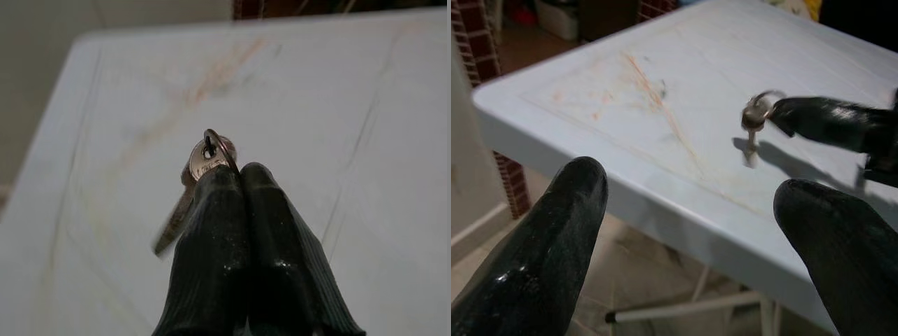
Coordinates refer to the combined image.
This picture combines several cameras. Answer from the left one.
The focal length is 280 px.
### What's the range from the camera to the surface at (124, 267)? Use a full sentence.
From the look of it, the surface at (124, 267) is 0.117 meters from the camera.

### Depth reading at the surface at (124, 240)? Use a full sentence.
From the look of it, the surface at (124, 240) is 0.125 meters from the camera.

### i need the depth for the surface at (106, 118)
Use a full sentence.
The surface at (106, 118) has a depth from the camera of 0.190 meters.

### Depth to the surface at (43, 174), please. Use a full sentence.
The camera sees the surface at (43, 174) at a depth of 0.157 meters.

### Check whether the distance from the camera to the surface at (174, 119) exceeds 0.3 meters. (yes/no)
No

### Which is nearer to us in this shot, the surface at (215, 166) or the surface at (132, 179)? Use a full sentence.
In the depth comparison of the surface at (215, 166) and the surface at (132, 179), the closer one is the surface at (215, 166).

